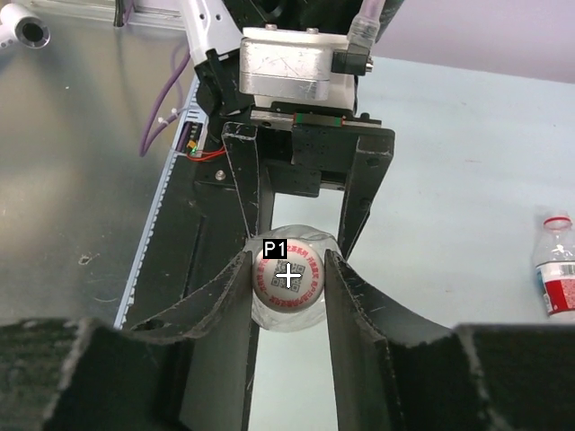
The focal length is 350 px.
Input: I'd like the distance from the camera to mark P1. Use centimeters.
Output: 14 cm
